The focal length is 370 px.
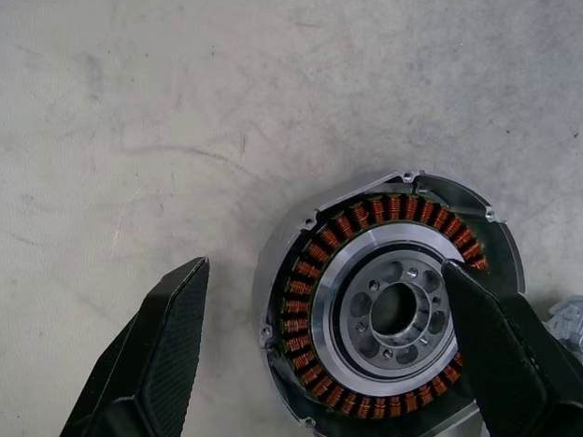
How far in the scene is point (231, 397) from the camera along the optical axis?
117 mm

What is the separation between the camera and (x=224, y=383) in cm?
11.6

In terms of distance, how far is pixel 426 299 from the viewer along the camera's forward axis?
0.363 feet

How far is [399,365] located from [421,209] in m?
0.05

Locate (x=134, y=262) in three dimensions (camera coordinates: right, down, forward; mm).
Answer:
(-48, 13, 110)

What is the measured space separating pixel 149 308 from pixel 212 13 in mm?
91

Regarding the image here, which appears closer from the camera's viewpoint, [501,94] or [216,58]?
[216,58]

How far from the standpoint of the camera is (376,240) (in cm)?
10.5

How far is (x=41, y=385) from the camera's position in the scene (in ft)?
0.34

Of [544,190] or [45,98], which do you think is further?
[544,190]

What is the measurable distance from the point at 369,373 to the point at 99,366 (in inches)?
2.91

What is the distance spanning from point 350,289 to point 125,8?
106 millimetres

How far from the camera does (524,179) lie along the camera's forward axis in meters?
0.14

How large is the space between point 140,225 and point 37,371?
5.1 cm

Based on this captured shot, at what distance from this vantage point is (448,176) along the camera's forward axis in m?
0.11

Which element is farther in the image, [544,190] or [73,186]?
[544,190]

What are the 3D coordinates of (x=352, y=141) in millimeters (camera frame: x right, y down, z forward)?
(21, -26, 125)

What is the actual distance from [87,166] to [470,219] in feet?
0.39

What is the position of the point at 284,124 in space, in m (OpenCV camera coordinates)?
(-0.002, -0.030, 0.119)

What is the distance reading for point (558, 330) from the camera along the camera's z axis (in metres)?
0.13

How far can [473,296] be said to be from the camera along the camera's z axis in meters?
0.09
